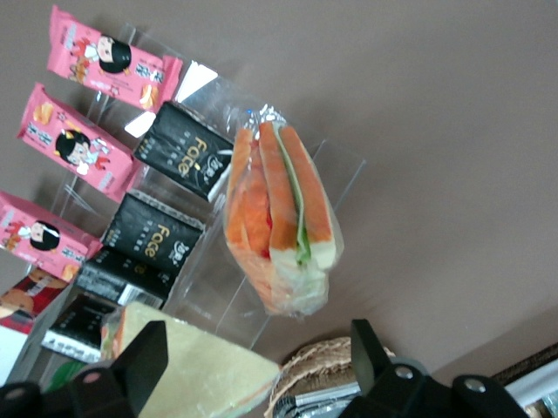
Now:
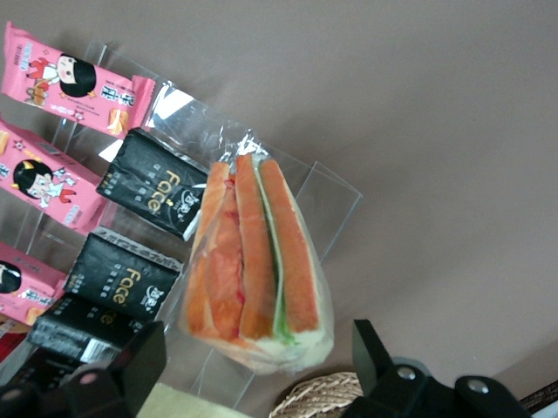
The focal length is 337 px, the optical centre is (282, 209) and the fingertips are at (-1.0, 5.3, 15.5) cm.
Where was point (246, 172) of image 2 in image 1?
[268, 135]
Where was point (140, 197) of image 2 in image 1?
[172, 161]
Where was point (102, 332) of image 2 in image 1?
[136, 279]
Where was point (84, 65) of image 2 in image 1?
[121, 45]
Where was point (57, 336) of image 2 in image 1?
[99, 281]
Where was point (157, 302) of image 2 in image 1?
[183, 257]
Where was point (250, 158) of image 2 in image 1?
[271, 124]
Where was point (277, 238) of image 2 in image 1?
[297, 181]
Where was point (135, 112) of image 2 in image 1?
[164, 89]
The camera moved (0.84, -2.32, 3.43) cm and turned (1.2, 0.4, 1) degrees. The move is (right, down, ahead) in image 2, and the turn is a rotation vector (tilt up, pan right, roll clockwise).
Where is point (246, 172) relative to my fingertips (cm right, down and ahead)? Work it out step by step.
Same point in image 1: (268, 135)
Lens distortion: small
Without the rotation = (268, 135) rotated by (-1.2, -0.4, -1) degrees = (264, 143)
Parallax in y = 143 - 172 = -29 px
Pixels from centre = 143 - 209 = -66 px
Depth = (focal length × move down - pixels from centre × move ahead) / parallax = (337 × (-2.32) - (-66) × 3.43) / (-29) = (-781.84 - (-226.38)) / (-29) = -555.46 / (-29) = 19.2 cm
Right of the camera = (x - centre x) × depth / focal length = (246 - 282) × 19.2 / 337 = -2.1 cm
Down from the camera = (y - centre y) × depth / focal length = (172 - 209) × 19.2 / 337 = -2.1 cm
From the fingertips = (right, down, depth) - fingertips = (-2.1, -2.1, 19.2) - (-1.0, 5.3, 15.5) = (-1.1, -7.4, 3.7) cm
Between the fingers? no
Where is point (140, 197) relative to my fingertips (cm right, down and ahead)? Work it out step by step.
Same point in image 1: (172, 161)
Lens distortion: small
Without the rotation = (172, 161) rotated by (-1.2, -0.4, -1) degrees = (169, 170)
Parallax in x = 169 - 140 = 29 px
Pixels from centre = 169 - 282 = -113 px
Depth = (focal length × move right - pixels from centre × move ahead) / parallax = (337 × 0.84 - (-113) × 3.43) / 29 = (283.08 - (-387.59)) / 29 = 670.67 / 29 = 23.1 cm
Right of the camera = (x - centre x) × depth / focal length = (140 - 282) × 23.1 / 337 = -9.7 cm
Down from the camera = (y - centre y) × depth / focal length = (197 - 209) × 23.1 / 337 = -0.8 cm
From the fingertips = (right, down, depth) - fingertips = (-9.7, -0.8, 23.1) - (-1.0, 5.3, 15.5) = (-8.7, -6.1, 7.6) cm
Between the fingers? no
